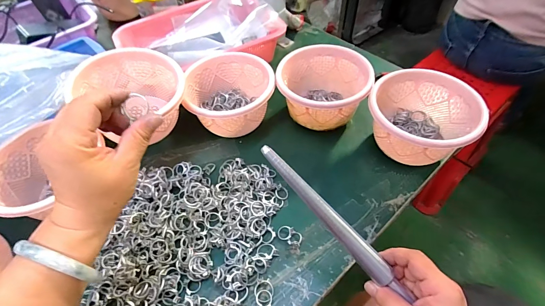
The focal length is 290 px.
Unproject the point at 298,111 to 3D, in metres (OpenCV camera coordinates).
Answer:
(0.041, -0.064, 0.455)

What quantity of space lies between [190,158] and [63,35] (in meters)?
0.395

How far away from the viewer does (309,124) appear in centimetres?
46.6

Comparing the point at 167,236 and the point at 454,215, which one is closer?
the point at 167,236

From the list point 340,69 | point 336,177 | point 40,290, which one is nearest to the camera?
point 40,290

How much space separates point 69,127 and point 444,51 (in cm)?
108.1

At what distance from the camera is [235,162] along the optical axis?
45.7 cm

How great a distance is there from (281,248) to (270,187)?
0.087 meters

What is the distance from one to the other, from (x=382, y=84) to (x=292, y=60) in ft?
0.507

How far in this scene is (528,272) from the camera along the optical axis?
1.008 m

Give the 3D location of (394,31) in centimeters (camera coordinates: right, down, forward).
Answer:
(76.4, -76.0, 182.5)

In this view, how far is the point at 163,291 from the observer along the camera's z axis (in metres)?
0.345

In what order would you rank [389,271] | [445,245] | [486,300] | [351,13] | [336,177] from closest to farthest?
[389,271], [336,177], [486,300], [445,245], [351,13]

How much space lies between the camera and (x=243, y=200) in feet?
1.333

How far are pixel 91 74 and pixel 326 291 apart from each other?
431 mm

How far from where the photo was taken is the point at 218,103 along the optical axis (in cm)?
50.8

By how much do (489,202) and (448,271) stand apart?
1.097ft

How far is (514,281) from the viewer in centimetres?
105.6

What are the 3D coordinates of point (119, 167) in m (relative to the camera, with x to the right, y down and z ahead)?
(-0.124, 0.011, 0.235)

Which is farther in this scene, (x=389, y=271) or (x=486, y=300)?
(x=486, y=300)

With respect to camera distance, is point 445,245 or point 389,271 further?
point 445,245

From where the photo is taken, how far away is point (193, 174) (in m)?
0.440

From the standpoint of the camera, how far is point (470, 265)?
41.28 inches
